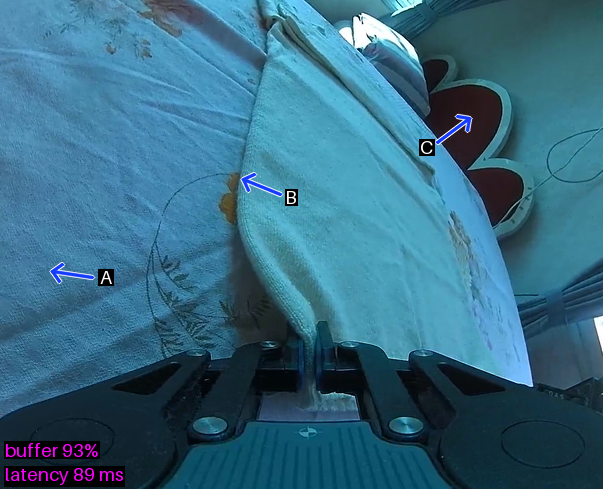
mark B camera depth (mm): 195
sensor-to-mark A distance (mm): 100
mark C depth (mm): 1597
